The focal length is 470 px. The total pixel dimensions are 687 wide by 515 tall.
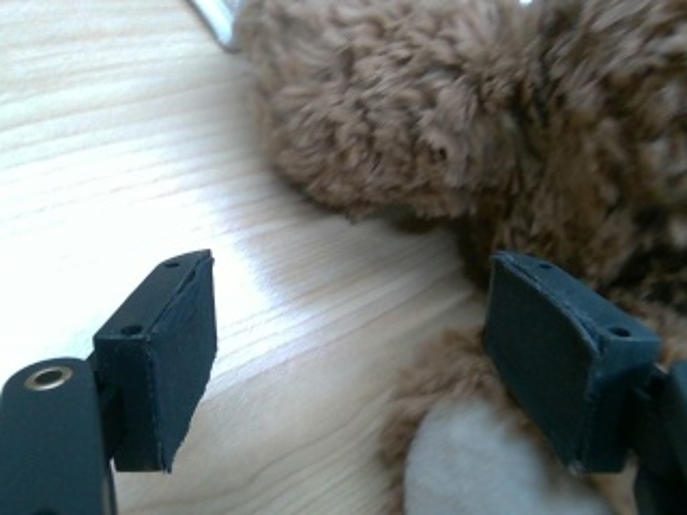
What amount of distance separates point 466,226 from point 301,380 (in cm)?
9.1

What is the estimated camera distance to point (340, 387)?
0.438 feet

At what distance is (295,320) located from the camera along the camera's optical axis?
0.14 meters

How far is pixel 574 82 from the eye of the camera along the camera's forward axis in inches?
4.78

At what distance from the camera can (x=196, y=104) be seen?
6.87 inches

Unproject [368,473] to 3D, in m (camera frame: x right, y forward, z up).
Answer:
(0.006, 0.123, -0.057)

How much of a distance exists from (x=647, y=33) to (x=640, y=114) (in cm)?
1.8

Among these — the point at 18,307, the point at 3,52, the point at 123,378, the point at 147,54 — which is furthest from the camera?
the point at 147,54

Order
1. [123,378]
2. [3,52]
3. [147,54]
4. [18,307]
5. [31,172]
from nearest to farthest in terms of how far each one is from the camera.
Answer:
[123,378], [18,307], [31,172], [3,52], [147,54]

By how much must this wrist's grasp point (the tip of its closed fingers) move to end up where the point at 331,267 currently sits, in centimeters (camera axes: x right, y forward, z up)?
(-0.5, 4.1, 0.4)

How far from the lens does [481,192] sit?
151mm

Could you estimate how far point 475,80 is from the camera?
0.14 metres

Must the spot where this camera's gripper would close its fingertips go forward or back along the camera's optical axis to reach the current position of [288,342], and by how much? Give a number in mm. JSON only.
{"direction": "forward", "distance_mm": 21}

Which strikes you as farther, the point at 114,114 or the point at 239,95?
the point at 239,95

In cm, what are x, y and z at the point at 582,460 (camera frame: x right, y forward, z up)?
(3.5, 7.2, -3.0)

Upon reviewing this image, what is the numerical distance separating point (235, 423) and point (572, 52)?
0.419ft

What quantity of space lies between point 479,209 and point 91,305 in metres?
0.12

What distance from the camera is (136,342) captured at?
0.212 ft

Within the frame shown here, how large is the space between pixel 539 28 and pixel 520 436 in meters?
0.11

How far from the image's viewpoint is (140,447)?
0.07m

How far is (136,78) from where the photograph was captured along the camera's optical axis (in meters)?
0.17

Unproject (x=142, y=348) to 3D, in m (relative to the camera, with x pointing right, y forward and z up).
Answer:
(-0.029, 0.065, -0.013)

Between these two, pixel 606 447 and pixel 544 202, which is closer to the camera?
pixel 606 447

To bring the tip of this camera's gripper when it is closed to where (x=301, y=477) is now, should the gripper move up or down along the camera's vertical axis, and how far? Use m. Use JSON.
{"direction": "down", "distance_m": 0.048}

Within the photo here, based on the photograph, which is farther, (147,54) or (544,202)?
(147,54)

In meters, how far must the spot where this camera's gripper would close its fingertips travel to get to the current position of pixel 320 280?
0.04
